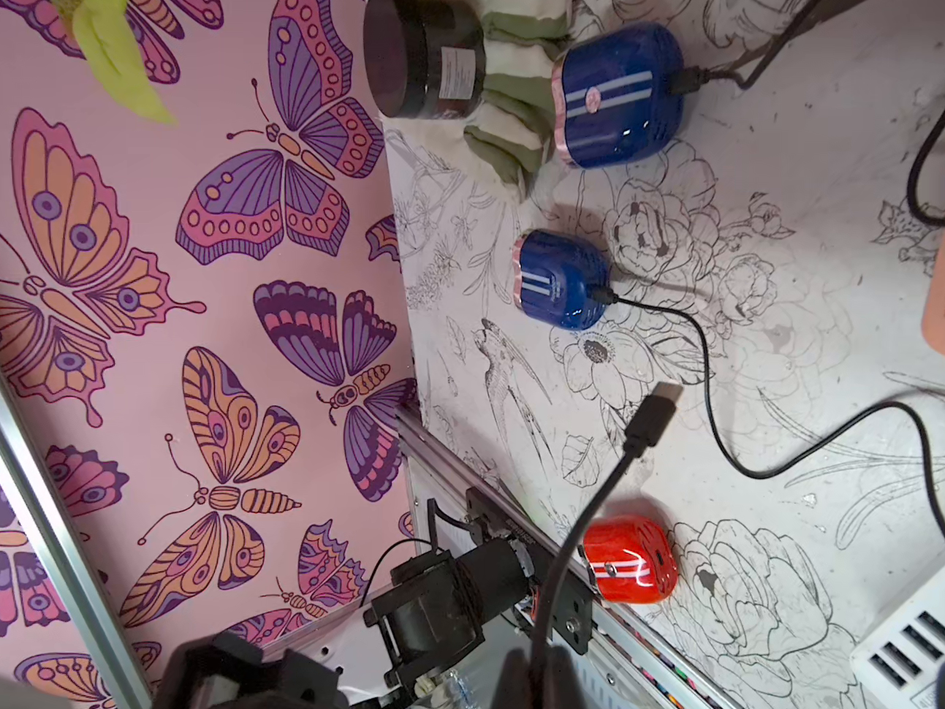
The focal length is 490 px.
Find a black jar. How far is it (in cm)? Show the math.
Location: (423, 35)
Edge pixels: (363, 51), (484, 55)
Apparent size = sqrt((484 - 363)**2 + (55 - 51)**2) = 121 px
True size ~ 8.4 cm
Depth = focal length * true size / apparent size = 490 * 8.4 / 121 = 34.0 cm
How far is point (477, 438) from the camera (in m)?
0.53
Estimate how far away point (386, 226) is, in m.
0.64
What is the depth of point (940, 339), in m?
0.16
